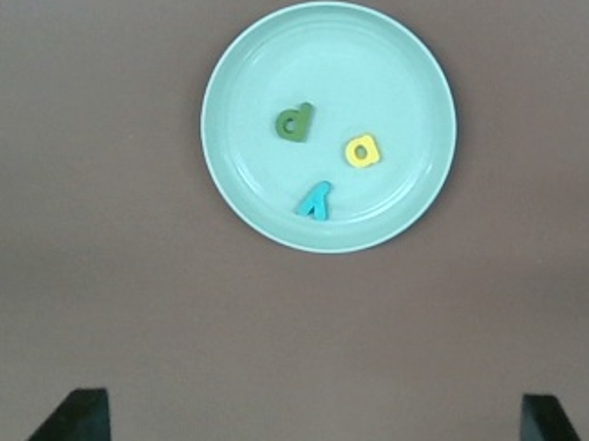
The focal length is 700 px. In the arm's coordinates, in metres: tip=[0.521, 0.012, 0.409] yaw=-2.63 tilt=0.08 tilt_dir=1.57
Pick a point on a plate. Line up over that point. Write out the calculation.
Plate: pixel (376, 129)
Going straight down, the gripper lands at: (369, 134)
Error right in the picture ≈ 0.006 m
Error up in the picture ≈ 0.004 m
Picture right, in the arm's axes = (cos(yaw), sin(yaw)) = (cos(-2.63), sin(-2.63)) = (-0.872, -0.490)
Picture up, in the arm's axes = (-sin(yaw), cos(yaw)) = (0.490, -0.872)
Move = error right × picture right + error up × picture up = 0.006 × (-0.872, -0.490) + 0.004 × (0.490, -0.872) = (-0.003, -0.006) m
New position = tip + move = (0.521, 0.012) + (-0.003, -0.006) = (0.518, 0.006) m
Length of the move = √((-0.003)² + (-0.006)²) = 0.007 m
Lined up already (within 0.02 m)? 0.007 < 0.02, so yes
